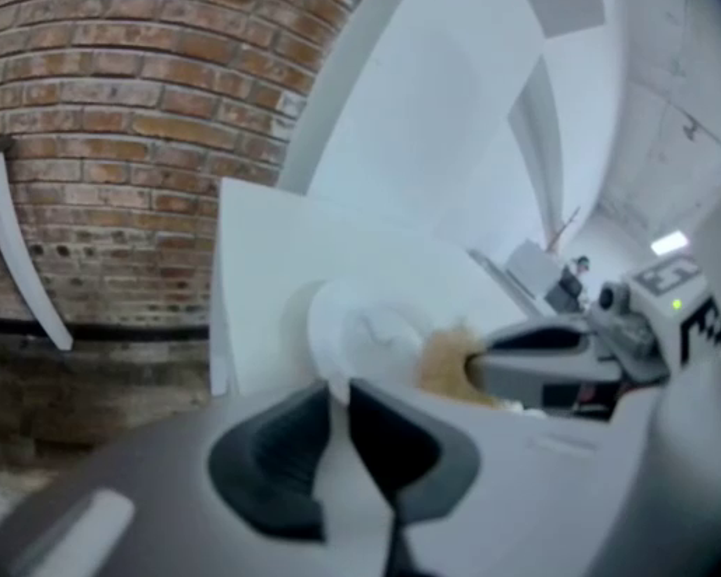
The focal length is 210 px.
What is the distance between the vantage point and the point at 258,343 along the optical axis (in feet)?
0.390

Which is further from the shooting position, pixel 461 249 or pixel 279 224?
pixel 461 249

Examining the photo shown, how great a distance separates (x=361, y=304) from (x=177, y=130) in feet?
1.646

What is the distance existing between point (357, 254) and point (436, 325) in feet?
0.450

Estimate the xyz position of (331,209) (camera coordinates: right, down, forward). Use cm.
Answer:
(-5.1, -14.2, 35.7)

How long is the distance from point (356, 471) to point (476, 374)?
0.098m

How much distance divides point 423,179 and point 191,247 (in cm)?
63.0

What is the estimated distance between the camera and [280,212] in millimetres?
256

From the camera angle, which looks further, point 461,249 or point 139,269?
point 461,249

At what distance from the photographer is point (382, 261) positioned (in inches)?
12.17

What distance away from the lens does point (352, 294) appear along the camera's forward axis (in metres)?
0.187

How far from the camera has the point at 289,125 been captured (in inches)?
15.05

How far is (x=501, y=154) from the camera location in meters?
0.783

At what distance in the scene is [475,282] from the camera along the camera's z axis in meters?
0.525

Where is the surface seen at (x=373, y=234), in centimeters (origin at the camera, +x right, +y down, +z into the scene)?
(2.4, -9.7, 37.1)

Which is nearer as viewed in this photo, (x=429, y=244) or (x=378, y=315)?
(x=378, y=315)

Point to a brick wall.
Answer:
(123, 70)

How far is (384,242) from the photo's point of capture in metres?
0.368
